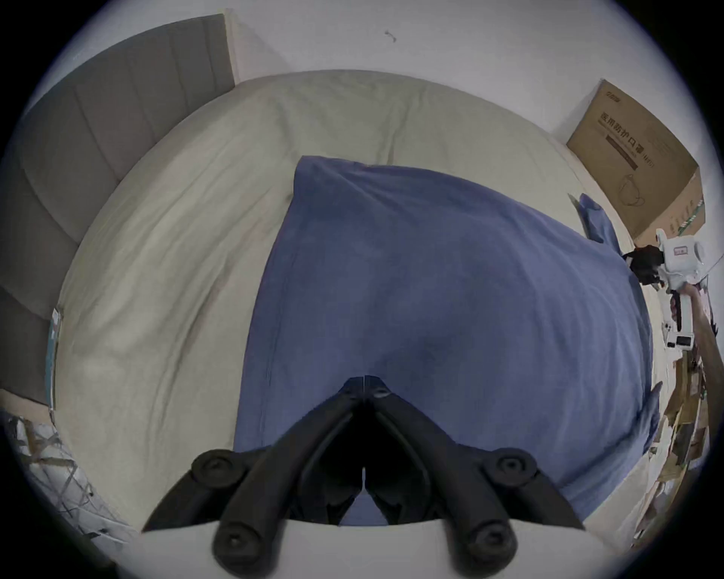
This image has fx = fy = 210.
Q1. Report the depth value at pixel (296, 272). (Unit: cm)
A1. Approx. 14.8 cm

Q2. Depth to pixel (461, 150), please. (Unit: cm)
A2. Approx. 24.8 cm

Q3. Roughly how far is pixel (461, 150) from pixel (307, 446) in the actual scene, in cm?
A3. Approx. 35.7 cm

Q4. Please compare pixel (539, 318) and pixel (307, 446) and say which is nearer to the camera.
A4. Pixel (307, 446)

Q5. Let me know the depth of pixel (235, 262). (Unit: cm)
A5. Approx. 14.7 cm

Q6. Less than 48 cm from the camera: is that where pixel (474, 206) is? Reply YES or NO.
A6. YES

